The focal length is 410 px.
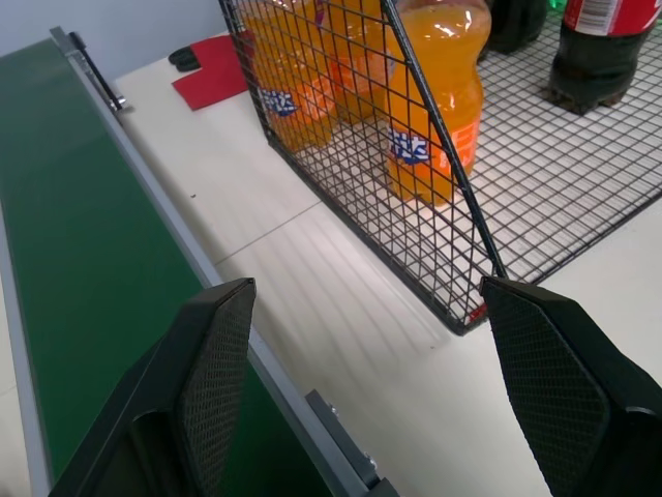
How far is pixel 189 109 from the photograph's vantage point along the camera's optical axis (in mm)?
444

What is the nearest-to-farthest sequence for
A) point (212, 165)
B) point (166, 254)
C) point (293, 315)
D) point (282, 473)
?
point (282, 473), point (166, 254), point (293, 315), point (212, 165)

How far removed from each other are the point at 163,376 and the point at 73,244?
0.640 feet

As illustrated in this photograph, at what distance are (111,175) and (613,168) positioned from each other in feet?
1.138

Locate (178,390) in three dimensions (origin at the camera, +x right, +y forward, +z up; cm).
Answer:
(-2.3, 6.1, -2.1)

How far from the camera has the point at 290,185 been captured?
1.107ft

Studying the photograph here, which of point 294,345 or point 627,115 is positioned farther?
point 627,115

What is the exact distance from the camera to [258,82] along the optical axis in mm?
318

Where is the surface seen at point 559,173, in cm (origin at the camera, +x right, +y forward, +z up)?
(16.8, 29.6, 5.7)

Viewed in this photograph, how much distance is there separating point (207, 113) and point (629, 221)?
388 millimetres

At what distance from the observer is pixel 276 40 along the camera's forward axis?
280mm

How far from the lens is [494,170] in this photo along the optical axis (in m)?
0.308

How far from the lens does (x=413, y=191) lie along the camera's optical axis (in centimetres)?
28.6

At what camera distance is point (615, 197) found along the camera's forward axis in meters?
0.273

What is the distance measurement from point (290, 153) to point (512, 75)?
22.6 cm

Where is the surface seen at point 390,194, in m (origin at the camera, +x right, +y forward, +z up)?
(0.046, 0.308, 0.043)

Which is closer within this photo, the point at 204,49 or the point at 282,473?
the point at 282,473

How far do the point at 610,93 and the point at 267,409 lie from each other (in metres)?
0.347

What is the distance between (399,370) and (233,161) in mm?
244

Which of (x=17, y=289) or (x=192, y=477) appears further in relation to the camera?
(x=17, y=289)

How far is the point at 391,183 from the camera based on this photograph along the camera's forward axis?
30.9 cm

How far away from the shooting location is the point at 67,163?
278mm

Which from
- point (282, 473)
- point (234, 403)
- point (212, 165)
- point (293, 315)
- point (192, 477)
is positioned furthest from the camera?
point (212, 165)
